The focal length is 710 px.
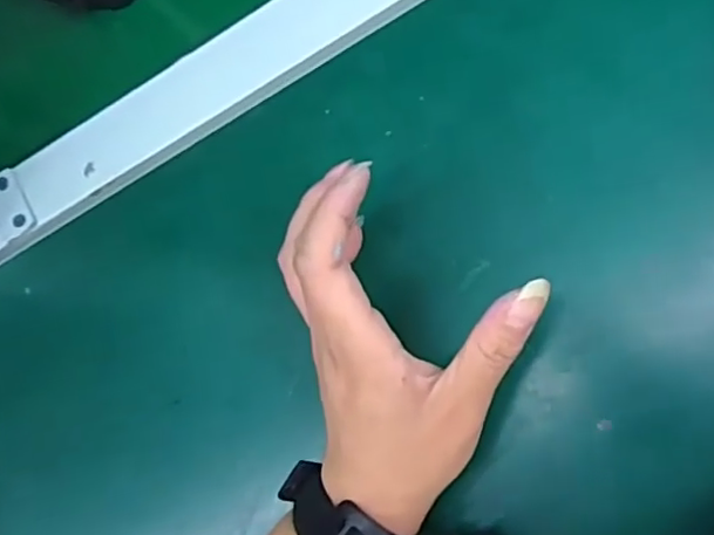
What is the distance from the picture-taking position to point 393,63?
367mm

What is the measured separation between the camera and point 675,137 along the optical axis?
1.070ft

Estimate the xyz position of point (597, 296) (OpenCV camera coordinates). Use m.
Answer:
(0.117, 0.014, 0.333)

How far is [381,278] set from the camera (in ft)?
1.15

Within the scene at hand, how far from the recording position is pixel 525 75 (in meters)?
0.34

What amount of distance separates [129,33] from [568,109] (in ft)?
0.87

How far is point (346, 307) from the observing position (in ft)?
0.86

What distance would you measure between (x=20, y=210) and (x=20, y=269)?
33 mm

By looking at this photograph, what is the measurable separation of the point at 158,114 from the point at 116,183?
45 mm

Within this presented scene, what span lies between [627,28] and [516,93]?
0.194 feet

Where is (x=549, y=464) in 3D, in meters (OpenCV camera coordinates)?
(0.092, 0.093, 0.322)

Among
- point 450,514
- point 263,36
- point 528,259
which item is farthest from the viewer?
point 263,36

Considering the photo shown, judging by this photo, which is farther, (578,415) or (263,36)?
(263,36)

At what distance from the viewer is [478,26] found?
1.155 ft

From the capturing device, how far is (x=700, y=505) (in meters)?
0.31

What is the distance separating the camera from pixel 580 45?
0.34 m

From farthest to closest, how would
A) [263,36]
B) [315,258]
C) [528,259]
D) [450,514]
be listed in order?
[263,36], [528,259], [450,514], [315,258]

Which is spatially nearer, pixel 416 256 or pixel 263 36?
pixel 416 256

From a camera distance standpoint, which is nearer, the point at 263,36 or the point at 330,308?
the point at 330,308

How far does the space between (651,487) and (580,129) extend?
0.573 ft

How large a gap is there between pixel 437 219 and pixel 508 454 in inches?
4.66

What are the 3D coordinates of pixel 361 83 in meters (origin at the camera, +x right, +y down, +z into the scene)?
(0.004, -0.093, 0.372)

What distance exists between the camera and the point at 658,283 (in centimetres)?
32.9
